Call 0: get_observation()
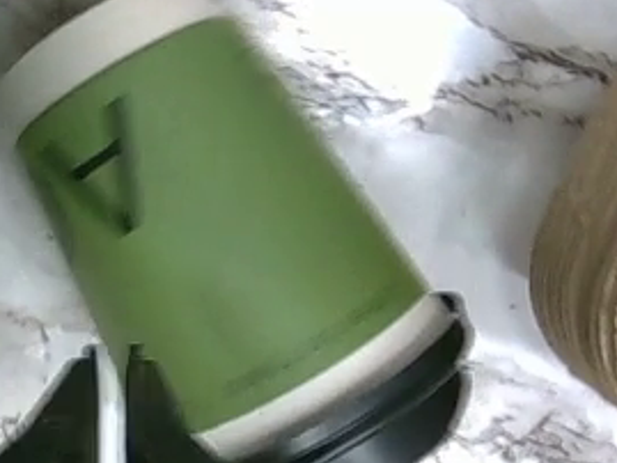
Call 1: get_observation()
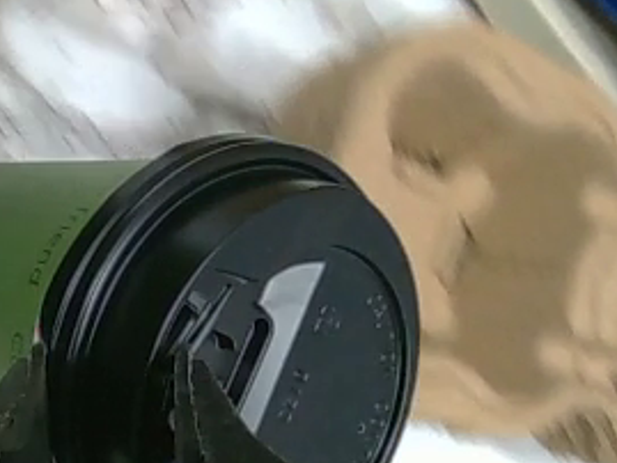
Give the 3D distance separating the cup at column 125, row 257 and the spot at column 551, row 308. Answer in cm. 16.9 cm
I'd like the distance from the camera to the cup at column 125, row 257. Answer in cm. 14.4 cm
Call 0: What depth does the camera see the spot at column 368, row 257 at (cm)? 21.4 cm
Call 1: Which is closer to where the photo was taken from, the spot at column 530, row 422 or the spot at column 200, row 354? The spot at column 200, row 354
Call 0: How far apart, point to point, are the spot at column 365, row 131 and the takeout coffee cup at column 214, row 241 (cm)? 8.8 cm
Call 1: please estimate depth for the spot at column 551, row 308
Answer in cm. 28.0 cm
